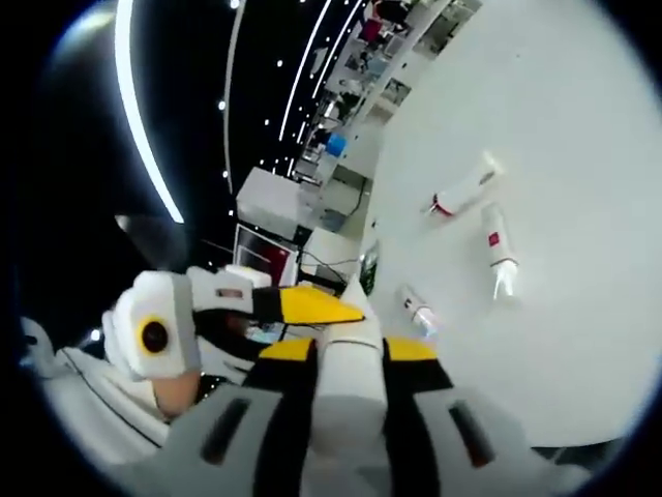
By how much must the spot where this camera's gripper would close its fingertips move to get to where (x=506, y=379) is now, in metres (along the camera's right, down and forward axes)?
(0.150, 0.082, 0.012)

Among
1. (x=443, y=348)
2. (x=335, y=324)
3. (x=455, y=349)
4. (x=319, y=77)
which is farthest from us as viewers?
(x=319, y=77)

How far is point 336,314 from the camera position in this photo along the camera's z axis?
0.118 m

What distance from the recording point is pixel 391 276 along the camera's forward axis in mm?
461

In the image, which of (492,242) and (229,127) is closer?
(492,242)

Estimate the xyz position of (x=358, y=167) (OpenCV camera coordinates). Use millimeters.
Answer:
(184, -1114, 3086)

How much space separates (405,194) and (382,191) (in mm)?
197

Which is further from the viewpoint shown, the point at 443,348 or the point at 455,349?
the point at 443,348

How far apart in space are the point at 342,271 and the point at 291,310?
215.4 cm

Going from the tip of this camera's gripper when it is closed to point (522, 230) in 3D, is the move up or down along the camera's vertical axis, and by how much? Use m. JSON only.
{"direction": "up", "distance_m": 0.069}

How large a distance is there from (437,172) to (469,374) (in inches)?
15.36

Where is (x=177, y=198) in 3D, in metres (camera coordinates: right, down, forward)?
(-2.575, -0.675, 2.531)

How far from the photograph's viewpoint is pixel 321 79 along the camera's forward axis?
4500 millimetres

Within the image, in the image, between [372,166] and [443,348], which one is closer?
[443,348]

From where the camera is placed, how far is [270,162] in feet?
17.509

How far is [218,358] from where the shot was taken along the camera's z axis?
0.411ft

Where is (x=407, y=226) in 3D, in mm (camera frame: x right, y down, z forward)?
(138, -37, 480)

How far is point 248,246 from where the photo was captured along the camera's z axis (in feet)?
2.511

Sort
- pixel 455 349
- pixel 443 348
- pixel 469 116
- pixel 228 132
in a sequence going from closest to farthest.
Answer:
1. pixel 455 349
2. pixel 443 348
3. pixel 469 116
4. pixel 228 132

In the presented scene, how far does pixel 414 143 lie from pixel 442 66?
0.383 metres

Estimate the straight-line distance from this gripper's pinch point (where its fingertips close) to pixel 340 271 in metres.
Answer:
2.139

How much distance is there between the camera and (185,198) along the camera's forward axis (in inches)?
108.92

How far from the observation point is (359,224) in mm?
3524

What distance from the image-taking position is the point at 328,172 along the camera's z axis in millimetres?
3528

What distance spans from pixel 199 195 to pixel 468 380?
4136 mm

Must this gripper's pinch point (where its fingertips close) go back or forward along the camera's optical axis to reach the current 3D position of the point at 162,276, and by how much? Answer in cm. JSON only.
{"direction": "back", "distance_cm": 2.2}

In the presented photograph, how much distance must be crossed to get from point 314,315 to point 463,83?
627 mm
